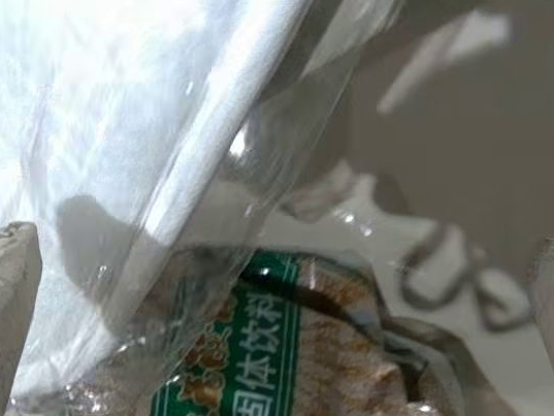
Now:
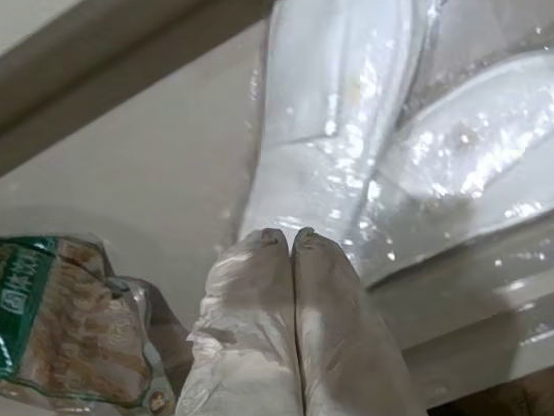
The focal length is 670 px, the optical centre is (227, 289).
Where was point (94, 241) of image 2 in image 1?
[358, 265]
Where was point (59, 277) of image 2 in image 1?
[313, 347]
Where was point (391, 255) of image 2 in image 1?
out of view
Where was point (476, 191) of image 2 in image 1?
out of view
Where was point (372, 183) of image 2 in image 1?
out of view
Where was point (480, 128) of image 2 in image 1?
out of view
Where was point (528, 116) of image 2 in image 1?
out of view
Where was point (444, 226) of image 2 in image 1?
out of view
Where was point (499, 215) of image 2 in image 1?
out of view
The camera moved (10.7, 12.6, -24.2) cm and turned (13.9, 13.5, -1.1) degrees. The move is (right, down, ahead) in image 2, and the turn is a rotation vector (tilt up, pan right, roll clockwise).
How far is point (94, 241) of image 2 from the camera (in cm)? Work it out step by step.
Match in image 1: (358, 265)
Lens distortion: small
Without the rotation = (358, 265) rotated by (-13.9, -13.5, 1.1) degrees = (198, 430)
Shift in y = 430 - 241 = 189 px
Pixels from centre = 430 - 289 = 141 px
Depth = (focal length · move down - pixels from centre · move ahead) / shift = (670 · 12.6 - 141 · (-24.2)) / 189 = (8442 - (-3412.2)) / 189 = 11854.2 / 189 = 62.7 cm
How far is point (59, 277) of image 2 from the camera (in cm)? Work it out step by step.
Match in image 1: (313, 347)
Lens distortion: small
Without the rotation = (313, 347) rotated by (-13.9, -13.5, 1.1) degrees = (151, 518)
Shift in y = 518 - 277 = 241 px
Pixels from centre = 518 - 289 = 229 px
Depth = (focal length · move down - pixels from centre · move ahead) / shift = (670 · 12.6 - 229 · (-24.2)) / 241 = (8442 - (-5541.8)) / 241 = 13983.8 / 241 = 58.0 cm
